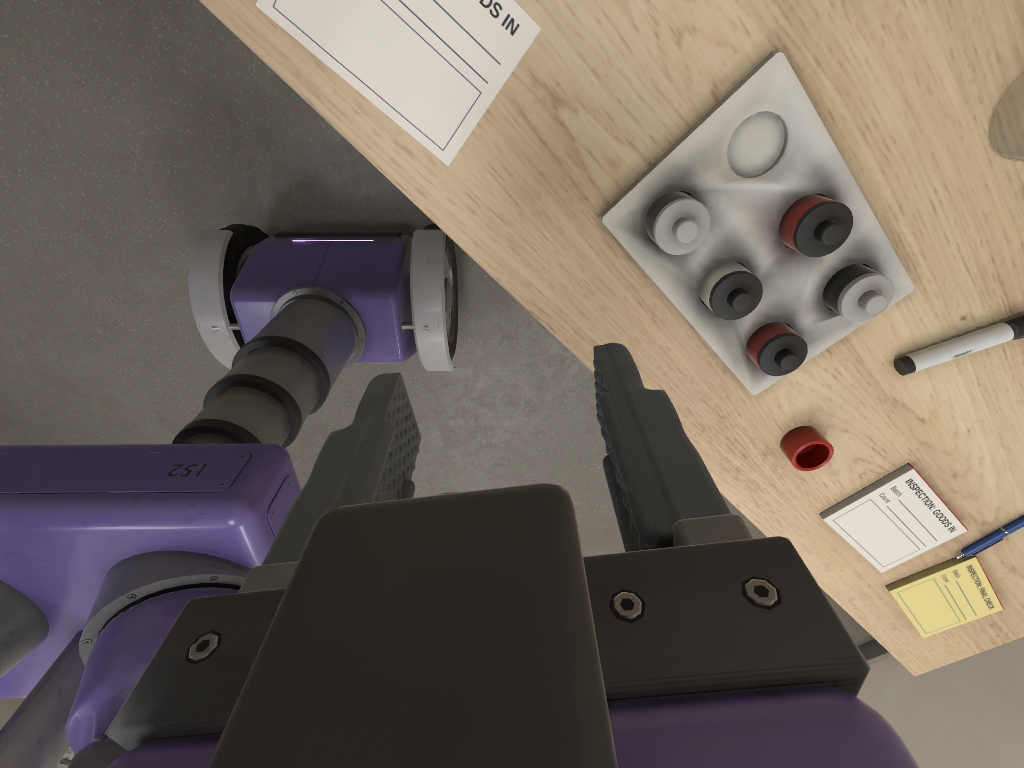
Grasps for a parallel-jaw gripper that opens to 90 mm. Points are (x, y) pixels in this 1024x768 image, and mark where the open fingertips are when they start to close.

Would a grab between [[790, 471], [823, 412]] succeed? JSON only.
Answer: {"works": true}

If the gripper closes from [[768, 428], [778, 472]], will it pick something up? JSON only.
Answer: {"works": false, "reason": "slips"}

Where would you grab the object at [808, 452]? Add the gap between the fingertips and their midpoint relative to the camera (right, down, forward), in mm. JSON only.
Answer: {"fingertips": [[774, 459], [830, 426]], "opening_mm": 61, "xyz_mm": [299, 61, 483]}

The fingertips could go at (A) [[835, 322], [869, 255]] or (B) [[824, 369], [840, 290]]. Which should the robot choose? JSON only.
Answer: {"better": "A", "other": "finger_hits_object"}

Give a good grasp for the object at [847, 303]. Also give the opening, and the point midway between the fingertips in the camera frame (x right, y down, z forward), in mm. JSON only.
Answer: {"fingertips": [[825, 322], [884, 258]], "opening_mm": 61, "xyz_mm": [278, -75, 381]}

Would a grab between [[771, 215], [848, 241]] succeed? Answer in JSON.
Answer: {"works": true}

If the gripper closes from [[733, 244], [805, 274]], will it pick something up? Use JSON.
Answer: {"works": false, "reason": "misses"}

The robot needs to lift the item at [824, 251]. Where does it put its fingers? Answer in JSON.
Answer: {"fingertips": [[786, 262], [840, 184]]}

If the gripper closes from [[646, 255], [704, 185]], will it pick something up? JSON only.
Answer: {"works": true}

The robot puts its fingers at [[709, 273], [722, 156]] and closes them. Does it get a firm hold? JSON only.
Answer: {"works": false, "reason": "slips"}

